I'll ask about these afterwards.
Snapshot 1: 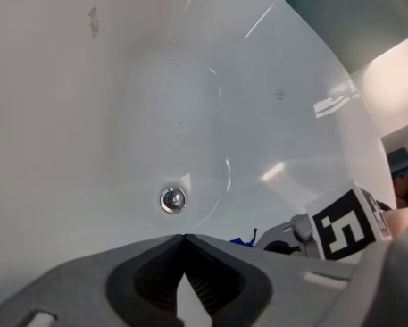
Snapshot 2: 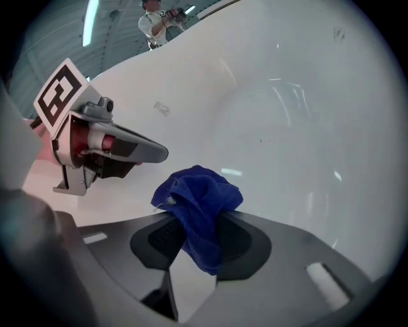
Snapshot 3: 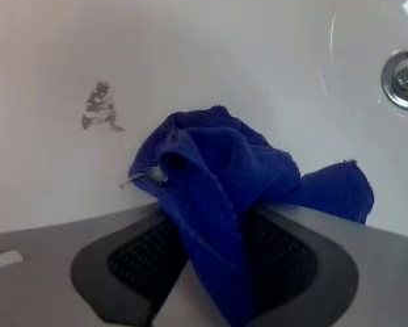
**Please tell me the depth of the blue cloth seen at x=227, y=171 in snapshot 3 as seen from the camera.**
99 mm

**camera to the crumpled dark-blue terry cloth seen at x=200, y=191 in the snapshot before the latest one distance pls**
94 mm

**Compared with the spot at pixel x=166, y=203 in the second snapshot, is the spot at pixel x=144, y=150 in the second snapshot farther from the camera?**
yes

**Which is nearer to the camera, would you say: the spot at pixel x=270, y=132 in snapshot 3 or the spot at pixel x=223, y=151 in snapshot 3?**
the spot at pixel x=223, y=151 in snapshot 3

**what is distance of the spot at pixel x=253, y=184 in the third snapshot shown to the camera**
97 mm

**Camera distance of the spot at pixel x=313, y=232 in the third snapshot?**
69 mm

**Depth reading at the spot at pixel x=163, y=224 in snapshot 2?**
62 mm

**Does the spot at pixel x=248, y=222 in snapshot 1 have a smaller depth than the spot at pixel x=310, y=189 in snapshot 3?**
no

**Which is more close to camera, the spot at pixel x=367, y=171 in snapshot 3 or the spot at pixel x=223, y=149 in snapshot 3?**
the spot at pixel x=223, y=149 in snapshot 3

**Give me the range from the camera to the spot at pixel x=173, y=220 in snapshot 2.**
72 mm

